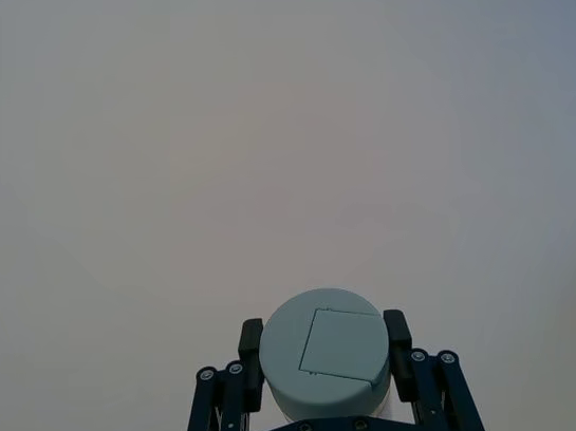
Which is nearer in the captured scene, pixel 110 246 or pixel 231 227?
pixel 110 246

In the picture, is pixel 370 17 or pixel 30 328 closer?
pixel 30 328

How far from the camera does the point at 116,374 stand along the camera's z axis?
0.443 metres

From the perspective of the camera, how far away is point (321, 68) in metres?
0.615

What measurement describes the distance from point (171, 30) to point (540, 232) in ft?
2.217

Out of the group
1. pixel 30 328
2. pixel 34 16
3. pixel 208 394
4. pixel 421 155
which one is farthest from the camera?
pixel 421 155

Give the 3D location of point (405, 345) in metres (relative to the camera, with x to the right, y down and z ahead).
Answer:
(0.049, 0.054, 0.172)

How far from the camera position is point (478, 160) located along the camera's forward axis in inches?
27.20

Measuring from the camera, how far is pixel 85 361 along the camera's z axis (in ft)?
1.427

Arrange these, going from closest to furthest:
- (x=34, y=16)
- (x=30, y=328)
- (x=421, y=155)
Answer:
(x=30, y=328) → (x=34, y=16) → (x=421, y=155)

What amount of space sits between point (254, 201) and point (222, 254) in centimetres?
7.9

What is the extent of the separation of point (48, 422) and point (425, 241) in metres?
0.505

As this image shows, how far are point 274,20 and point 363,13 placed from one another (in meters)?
0.163

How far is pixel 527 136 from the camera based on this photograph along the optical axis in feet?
2.448

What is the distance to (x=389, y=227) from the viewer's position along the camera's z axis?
0.601 metres

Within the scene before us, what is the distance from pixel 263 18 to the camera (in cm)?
59.7

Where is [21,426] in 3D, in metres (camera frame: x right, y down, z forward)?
(-0.246, 0.195, 0.406)

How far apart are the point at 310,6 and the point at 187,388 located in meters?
0.558

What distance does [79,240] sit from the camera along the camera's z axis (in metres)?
0.457

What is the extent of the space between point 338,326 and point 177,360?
1.124 feet

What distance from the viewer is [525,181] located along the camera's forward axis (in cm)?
72.0

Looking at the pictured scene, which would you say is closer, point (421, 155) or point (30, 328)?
point (30, 328)

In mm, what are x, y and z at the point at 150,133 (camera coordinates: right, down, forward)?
(-167, -100, 509)
